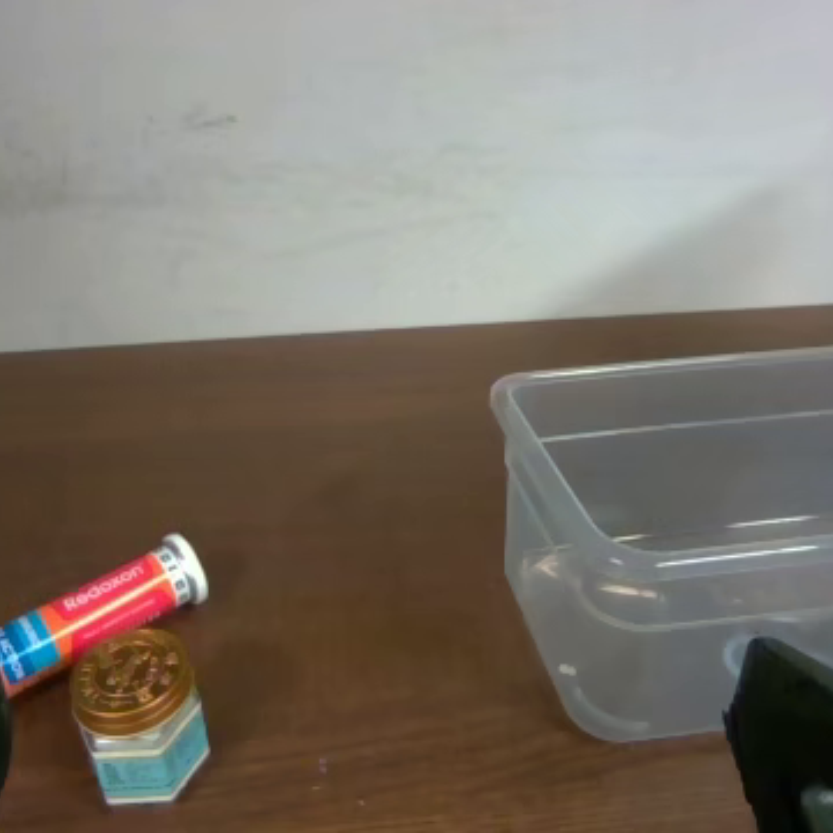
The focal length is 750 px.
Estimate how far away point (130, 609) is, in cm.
31.9
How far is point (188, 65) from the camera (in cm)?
51.8
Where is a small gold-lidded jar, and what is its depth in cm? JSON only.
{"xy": [135, 702], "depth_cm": 24.3}
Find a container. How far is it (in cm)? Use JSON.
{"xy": [741, 487], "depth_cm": 37.5}
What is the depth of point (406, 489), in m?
0.43
